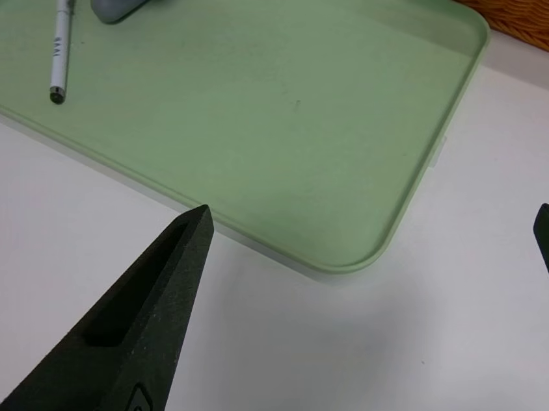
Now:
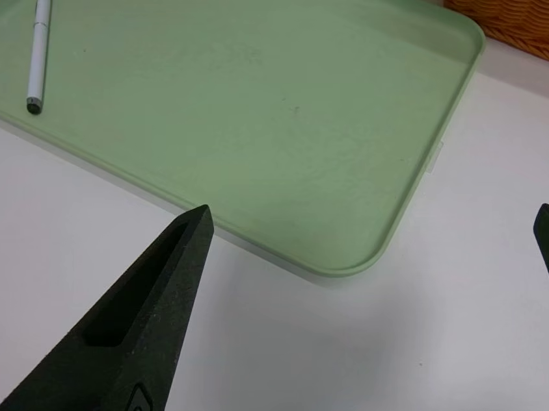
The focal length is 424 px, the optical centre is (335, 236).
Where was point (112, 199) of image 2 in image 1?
[111, 195]
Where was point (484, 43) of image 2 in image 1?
[489, 35]
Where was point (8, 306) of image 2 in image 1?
[7, 302]
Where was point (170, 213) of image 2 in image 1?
[172, 210]
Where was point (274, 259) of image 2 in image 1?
[274, 256]
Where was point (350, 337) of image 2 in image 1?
[351, 335]
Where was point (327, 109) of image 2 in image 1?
[329, 103]
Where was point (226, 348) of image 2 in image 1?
[226, 346]
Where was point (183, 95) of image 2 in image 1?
[183, 89]
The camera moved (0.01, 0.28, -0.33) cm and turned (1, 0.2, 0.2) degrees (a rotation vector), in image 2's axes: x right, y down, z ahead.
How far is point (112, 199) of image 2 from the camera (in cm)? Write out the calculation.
Match in image 1: (111, 195)
Lens distortion: small
With the camera's turn undone = (111, 195) rotated by (-1, -0.2, -0.2) degrees = (109, 203)
Parallax in y = 203 − 199 = 4 px, too small to triangulate
Estimated depth ≈ 28.4 cm
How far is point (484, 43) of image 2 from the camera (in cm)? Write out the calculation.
Match in image 1: (489, 35)
Lens distortion: small
With the camera's turn undone = (489, 35) rotated by (-1, -0.2, -0.2) degrees = (485, 44)
Parallax in x = 485 − 484 = 1 px, too small to triangulate
Estimated depth ≈ 35.1 cm
